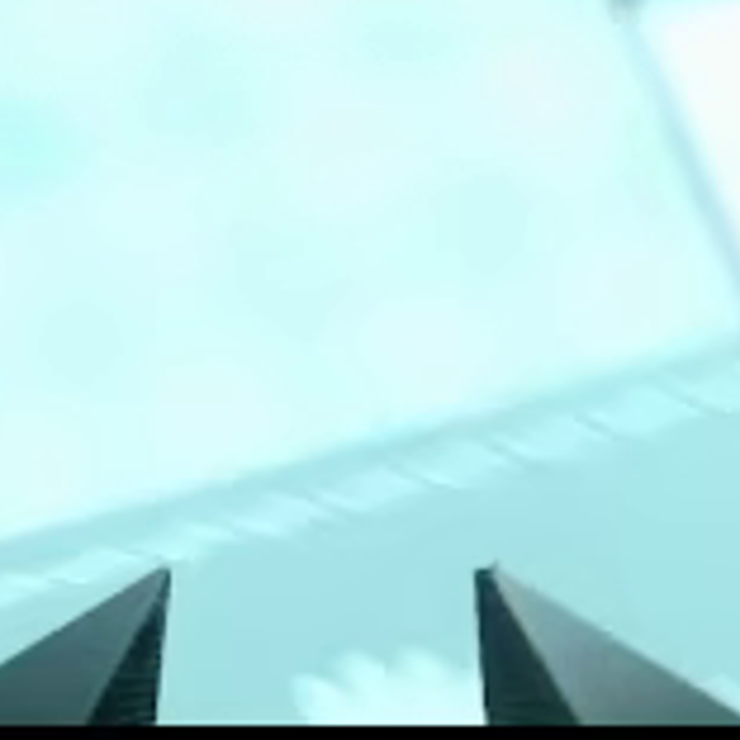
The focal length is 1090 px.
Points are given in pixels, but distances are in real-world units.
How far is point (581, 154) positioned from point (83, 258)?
0.647ft

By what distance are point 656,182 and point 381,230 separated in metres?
0.108

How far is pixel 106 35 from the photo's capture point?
0.434m

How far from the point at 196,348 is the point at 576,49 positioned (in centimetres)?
19.2

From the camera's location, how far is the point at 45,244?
0.413 meters

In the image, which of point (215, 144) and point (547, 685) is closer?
point (547, 685)

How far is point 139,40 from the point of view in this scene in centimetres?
43.4

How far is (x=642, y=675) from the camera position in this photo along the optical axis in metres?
0.148

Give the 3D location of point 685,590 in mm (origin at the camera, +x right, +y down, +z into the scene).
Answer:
(113, 79, 395)

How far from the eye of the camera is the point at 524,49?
1.438ft

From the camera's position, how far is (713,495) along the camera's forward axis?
40.3 centimetres

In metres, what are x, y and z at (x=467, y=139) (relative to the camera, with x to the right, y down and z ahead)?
(0.038, -0.090, 0.430)

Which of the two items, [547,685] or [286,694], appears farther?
[286,694]

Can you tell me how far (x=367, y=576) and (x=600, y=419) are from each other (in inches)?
4.08

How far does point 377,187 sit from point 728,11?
0.159 metres

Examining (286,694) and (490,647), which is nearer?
(490,647)

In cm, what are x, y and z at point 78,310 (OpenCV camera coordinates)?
(-11.1, -2.3, 40.8)

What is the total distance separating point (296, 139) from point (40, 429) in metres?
0.149

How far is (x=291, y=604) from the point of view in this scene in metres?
0.389

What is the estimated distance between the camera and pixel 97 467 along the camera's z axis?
0.397 metres

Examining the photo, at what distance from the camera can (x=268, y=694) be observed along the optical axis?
38.3 cm
